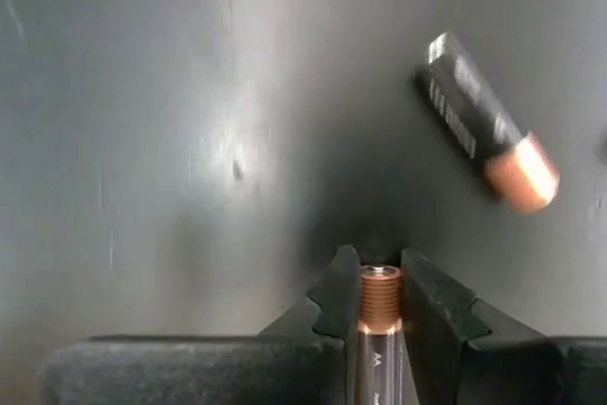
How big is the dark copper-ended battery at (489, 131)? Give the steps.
Actual size: about 5.6 cm
Edge pixels: (427, 52), (547, 204)
Size in the image = sqrt((547 - 427)^2 + (204 - 52)^2) = 194 px
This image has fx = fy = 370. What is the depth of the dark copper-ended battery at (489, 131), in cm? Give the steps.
Distance from the camera = focal length * actual size / size in the image = 370 * 5.6 / 194 = 10.7 cm
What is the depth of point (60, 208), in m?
0.114
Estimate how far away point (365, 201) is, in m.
0.114
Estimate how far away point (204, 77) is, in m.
0.107
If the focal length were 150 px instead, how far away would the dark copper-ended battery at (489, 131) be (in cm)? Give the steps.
Distance from the camera = focal length * actual size / size in the image = 150 * 5.6 / 194 = 4.3 cm
